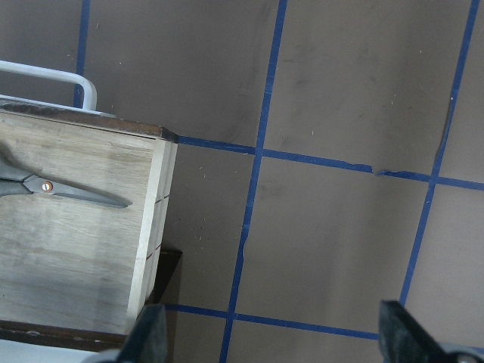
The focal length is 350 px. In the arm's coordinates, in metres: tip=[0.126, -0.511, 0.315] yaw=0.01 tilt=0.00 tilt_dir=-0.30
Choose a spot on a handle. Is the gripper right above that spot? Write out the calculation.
Handle: pixel (10, 67)
Going straight down, the gripper lands at: (253, 200)
Error right in the picture ~ -0.219 m
Error up in the picture ~ 0.148 m
Picture right, in the arm's axes = (cos(yaw), sin(yaw)) = (cos(0.01), sin(0.01)) = (1.000, 0.010)
Picture up, in the arm's axes = (-sin(yaw), cos(yaw)) = (-0.010, 1.000)
Move = error right * picture right + error up * picture up = -0.219 * (1.000, 0.010) + 0.148 * (-0.010, 1.000) = (-0.220, 0.146) m
New position = tip + move = (0.126, -0.511) + (-0.220, 0.146) = (-0.094, -0.365) m
Length of the move = sqrt((-0.220)**2 + 0.146**2) = 0.264 m
Lined up (within 0.02 m)? 0.264 >= 0.02, so no
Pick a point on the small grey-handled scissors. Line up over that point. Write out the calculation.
Small grey-handled scissors: pixel (17, 181)
Going straight down, the gripper lands at: (253, 200)
Error right in the picture ~ -0.238 m
Error up in the picture ~ 0.043 m
Picture right, in the arm's axes = (cos(yaw), sin(yaw)) = (cos(0.01), sin(0.01)) = (1.000, 0.010)
Picture up, in the arm's axes = (-sin(yaw), cos(yaw)) = (-0.010, 1.000)
Move = error right * picture right + error up * picture up = -0.238 * (1.000, 0.010) + 0.043 * (-0.010, 1.000) = (-0.238, 0.041) m
New position = tip + move = (0.126, -0.511) + (-0.238, 0.041) = (-0.112, -0.470) m
Length of the move = sqrt((-0.238)**2 + 0.041**2) = 0.242 m
Lined up to begin with (within 0.02 m)? 0.242 >= 0.02, so no
